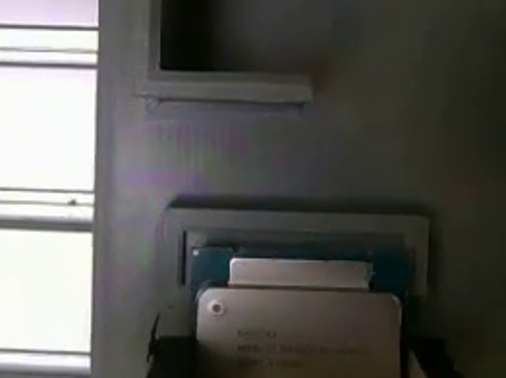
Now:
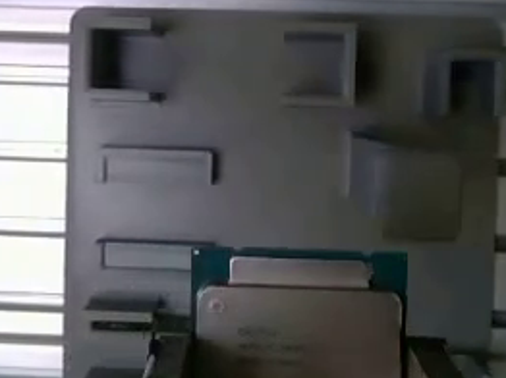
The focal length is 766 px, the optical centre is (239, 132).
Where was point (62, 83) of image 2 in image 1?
[86, 65]
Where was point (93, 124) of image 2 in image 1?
[155, 153]
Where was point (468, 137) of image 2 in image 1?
out of view
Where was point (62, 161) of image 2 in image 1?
[86, 231]
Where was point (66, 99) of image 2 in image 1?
[94, 98]
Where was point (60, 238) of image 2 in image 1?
out of view
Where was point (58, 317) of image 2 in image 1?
out of view
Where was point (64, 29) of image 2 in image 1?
out of view
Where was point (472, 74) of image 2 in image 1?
out of view
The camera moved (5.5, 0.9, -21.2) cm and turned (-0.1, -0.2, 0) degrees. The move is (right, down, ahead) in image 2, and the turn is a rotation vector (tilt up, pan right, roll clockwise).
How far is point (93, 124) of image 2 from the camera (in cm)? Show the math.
In image 1: (155, 153)
Lens distortion: small
Corrected for the turn = (155, 153) rotated by (0.1, 0.2, 0) degrees = (158, 152)
Parallax in x = 158 - 93 = 65 px
Pixels from centre = 158 - 239 = -81 px
Depth = (focal length · move right - pixels from centre · move ahead) / parallax = (766 · 5.5 - (-81) · (-21.2)) / 65 = (4213 - 1717.2) / 65 = 2495.8 / 65 = 38.4 cm
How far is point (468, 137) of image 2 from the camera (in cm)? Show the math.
In image 1: out of view, so can't triangulate
Depth ≈ 38.6 cm
